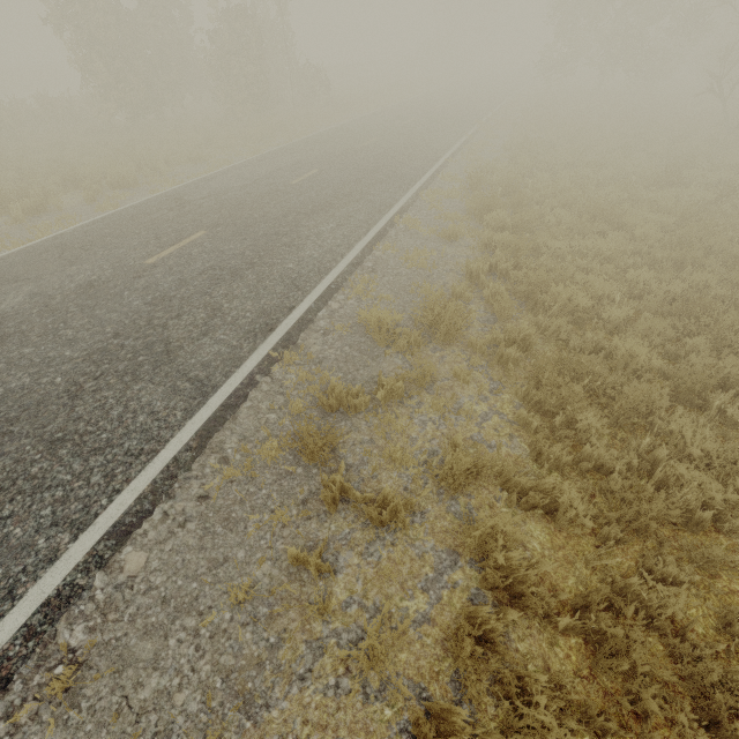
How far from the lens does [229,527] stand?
3.66 metres

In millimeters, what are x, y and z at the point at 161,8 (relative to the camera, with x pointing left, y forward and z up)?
(10664, 18906, 18463)

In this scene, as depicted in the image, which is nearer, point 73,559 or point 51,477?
point 73,559

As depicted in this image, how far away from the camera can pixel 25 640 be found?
2904mm

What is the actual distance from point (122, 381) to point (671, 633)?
21.2 ft

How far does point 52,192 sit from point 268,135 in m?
10.7

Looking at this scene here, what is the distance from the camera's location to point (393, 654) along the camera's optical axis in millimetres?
2898

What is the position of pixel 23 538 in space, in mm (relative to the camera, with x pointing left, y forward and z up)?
(3186, 3404, -1559)

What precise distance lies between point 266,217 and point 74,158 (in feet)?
36.3

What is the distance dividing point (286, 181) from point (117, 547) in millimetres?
11160

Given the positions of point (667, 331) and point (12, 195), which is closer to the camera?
point (667, 331)

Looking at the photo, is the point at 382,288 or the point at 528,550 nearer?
the point at 528,550

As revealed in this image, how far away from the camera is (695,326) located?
6.05 meters

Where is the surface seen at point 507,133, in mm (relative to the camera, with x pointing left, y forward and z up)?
(-7014, 18781, 12002)

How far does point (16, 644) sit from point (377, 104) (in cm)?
3315

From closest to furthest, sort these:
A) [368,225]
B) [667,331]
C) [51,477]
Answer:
[51,477]
[667,331]
[368,225]

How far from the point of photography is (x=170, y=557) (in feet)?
11.3

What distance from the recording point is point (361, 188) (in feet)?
36.7

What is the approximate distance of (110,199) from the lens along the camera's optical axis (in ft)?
37.3

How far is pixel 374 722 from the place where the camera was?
2.61 metres

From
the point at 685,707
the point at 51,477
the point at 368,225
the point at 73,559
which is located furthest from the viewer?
the point at 368,225

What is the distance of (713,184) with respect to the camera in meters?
11.3

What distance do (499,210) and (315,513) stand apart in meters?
8.01
